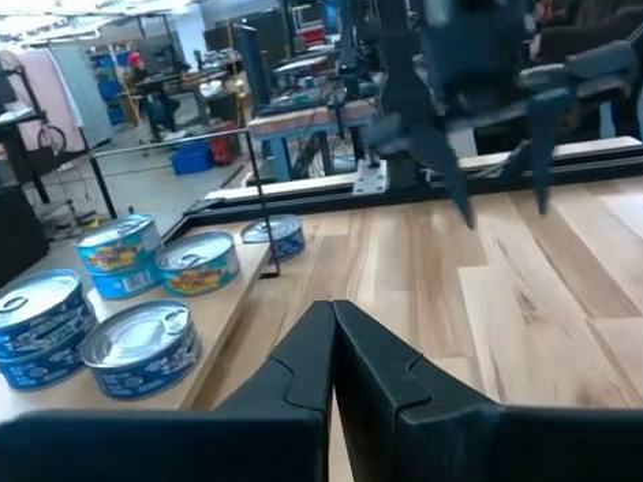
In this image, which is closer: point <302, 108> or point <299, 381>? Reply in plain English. point <299, 381>
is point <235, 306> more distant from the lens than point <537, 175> Yes.
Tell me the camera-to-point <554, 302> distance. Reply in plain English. Roughly 40.2 centimetres.
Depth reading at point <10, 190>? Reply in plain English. Approximately 304.1 centimetres.
